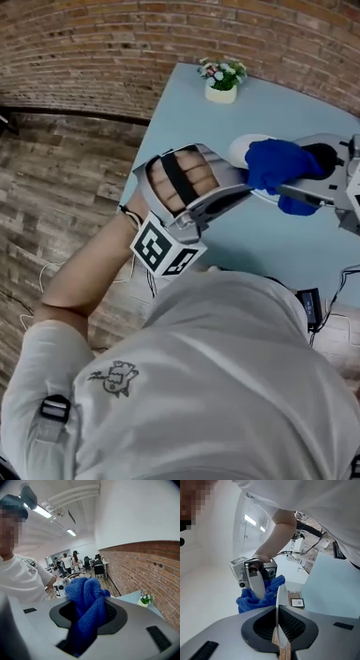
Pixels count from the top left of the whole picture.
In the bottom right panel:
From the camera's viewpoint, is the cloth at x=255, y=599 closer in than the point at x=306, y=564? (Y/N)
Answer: Y
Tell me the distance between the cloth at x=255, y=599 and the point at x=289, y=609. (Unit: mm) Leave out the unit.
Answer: 70
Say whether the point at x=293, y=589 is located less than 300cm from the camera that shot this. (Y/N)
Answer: Y
